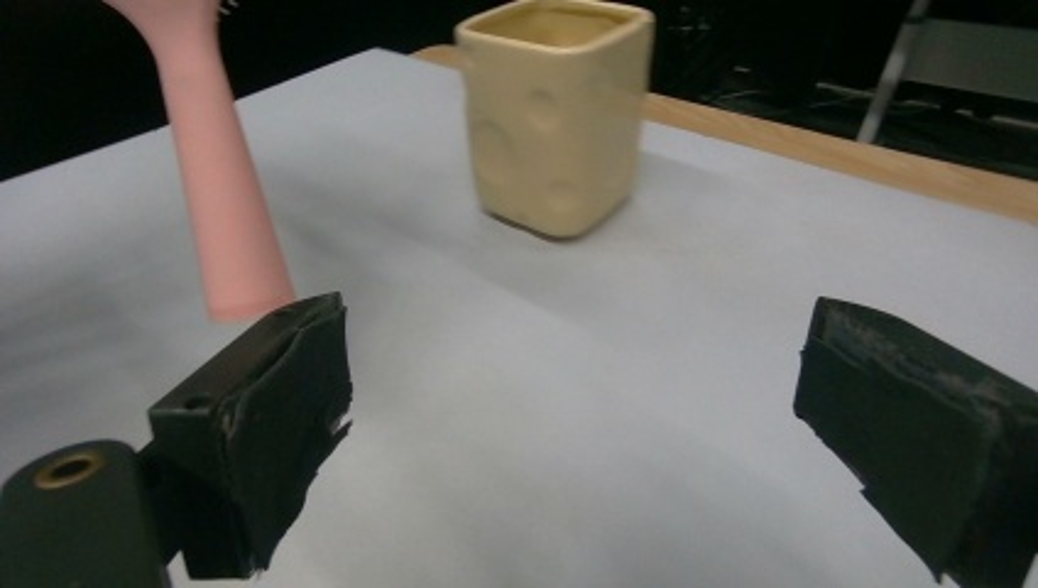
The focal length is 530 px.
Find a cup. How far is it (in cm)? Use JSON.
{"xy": [556, 55], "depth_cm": 23.9}
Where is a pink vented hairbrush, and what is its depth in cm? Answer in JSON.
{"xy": [246, 282], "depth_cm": 18.0}
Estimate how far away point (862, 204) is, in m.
0.327
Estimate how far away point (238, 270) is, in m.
0.178
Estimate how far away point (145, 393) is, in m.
0.247
